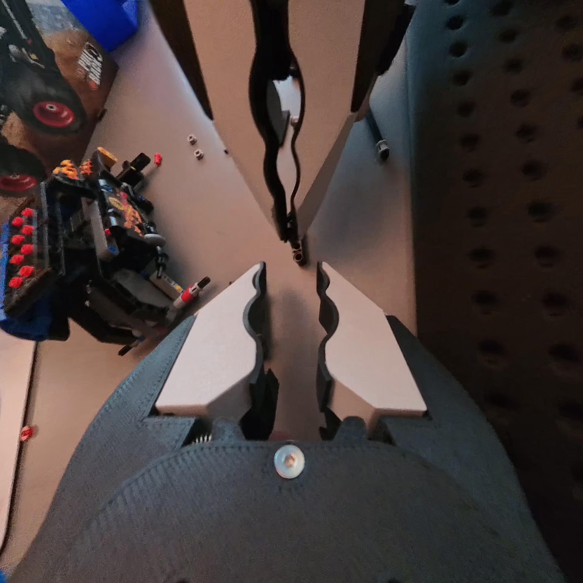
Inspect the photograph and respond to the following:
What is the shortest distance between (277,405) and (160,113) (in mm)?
319

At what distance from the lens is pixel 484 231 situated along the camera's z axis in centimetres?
11.8

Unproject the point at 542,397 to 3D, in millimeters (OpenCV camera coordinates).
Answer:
(100, 42, 98)

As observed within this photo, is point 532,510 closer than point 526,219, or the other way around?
point 532,510

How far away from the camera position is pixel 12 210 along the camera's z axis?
0.250 metres

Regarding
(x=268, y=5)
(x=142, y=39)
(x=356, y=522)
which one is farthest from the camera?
(x=142, y=39)

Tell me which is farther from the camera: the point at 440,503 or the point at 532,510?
the point at 532,510

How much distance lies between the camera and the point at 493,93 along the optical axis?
5.19 inches

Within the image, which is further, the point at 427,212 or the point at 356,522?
the point at 427,212

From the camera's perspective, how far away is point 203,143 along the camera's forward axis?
0.232 meters

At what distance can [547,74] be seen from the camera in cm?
12.5

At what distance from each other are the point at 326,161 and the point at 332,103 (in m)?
0.020

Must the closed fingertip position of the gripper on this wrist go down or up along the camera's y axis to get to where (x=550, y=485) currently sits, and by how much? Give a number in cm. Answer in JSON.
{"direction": "down", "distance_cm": 8.8}

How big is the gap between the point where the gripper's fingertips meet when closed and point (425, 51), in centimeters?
15.9

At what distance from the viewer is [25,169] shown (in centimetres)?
25.4

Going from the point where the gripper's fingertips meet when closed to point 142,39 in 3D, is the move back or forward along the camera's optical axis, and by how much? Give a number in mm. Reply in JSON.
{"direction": "forward", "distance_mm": 166}

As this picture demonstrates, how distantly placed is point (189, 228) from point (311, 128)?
14.9 centimetres

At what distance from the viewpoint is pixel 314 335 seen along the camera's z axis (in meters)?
0.154

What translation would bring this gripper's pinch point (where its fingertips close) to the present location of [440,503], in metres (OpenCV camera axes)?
(0.026, 0.053, -0.108)

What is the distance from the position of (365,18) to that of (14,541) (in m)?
0.395

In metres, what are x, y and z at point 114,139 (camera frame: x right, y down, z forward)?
(-0.206, -0.177, 0.285)

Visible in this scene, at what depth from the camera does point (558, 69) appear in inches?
4.86

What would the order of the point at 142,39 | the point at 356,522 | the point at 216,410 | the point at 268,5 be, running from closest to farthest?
the point at 356,522
the point at 216,410
the point at 268,5
the point at 142,39

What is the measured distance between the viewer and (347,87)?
0.294 feet

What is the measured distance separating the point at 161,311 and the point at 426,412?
15.3 centimetres

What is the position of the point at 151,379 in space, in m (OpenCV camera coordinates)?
(-0.040, 0.025, 0.070)

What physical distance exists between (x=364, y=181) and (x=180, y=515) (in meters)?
0.183
